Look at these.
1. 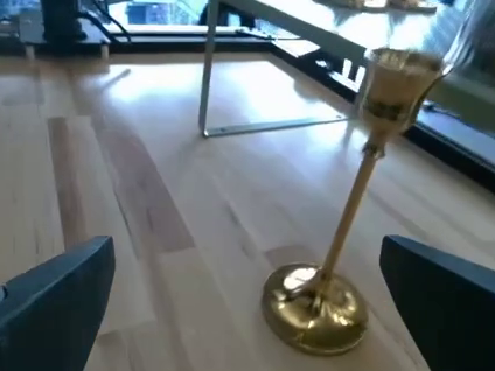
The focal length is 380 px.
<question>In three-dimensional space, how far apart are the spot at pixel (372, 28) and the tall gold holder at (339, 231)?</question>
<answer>5.3 inches.</answer>
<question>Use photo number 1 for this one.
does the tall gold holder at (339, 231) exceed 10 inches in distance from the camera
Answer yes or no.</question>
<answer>No.</answer>
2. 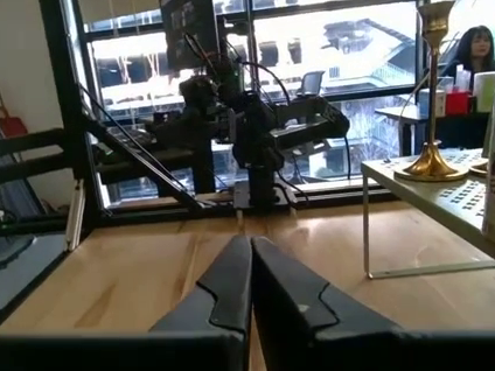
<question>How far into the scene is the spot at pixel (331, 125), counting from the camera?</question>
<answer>34.7 inches.</answer>
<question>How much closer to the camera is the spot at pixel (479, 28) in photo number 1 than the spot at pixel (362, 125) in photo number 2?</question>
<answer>134.2 inches.</answer>
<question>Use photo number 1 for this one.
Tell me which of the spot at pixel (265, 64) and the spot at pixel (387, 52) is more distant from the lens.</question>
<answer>The spot at pixel (265, 64).</answer>
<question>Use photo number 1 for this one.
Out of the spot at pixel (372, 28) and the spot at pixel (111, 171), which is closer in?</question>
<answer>The spot at pixel (372, 28).</answer>
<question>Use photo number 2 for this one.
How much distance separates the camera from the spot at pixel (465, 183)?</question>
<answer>13.9 inches.</answer>
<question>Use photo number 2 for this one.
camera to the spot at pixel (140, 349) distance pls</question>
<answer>1.3 inches.</answer>
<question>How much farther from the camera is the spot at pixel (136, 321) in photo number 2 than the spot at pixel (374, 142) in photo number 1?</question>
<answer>10.6 inches.</answer>
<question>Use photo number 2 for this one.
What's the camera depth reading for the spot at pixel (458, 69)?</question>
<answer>92.2 inches.</answer>
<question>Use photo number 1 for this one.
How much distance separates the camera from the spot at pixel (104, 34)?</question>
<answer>23.1 inches.</answer>
